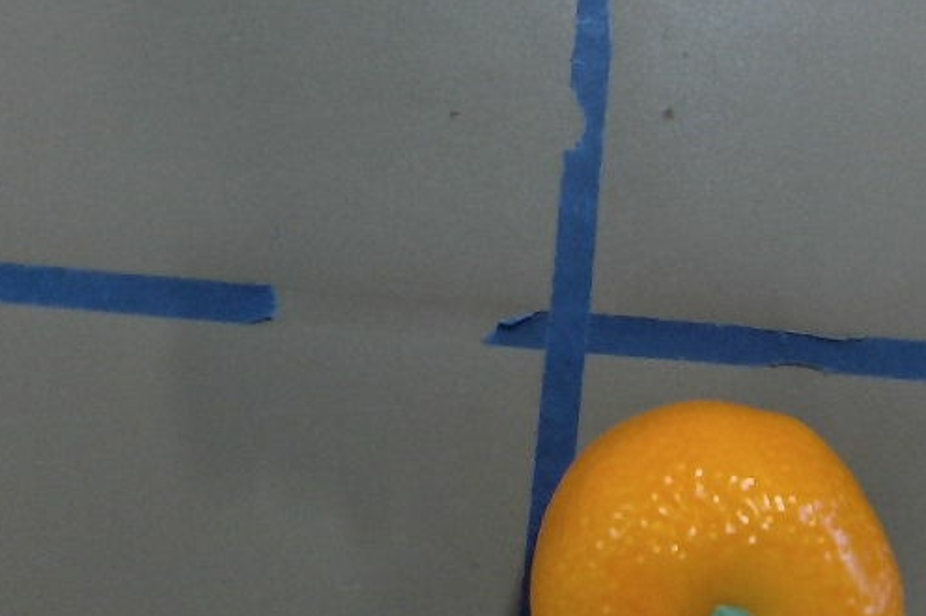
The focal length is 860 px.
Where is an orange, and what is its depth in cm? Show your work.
Pixel: (712, 546)
Edges: (538, 543), (887, 543)
Size in the image = 887 − 538 = 349 px
Real size ≈ 6.7 cm
Distance = focal length × real size ÷ size in the image = 860 × 6.7 ÷ 349 = 16.5 cm
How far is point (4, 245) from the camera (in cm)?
21.2
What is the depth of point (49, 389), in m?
0.207
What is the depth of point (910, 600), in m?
0.206
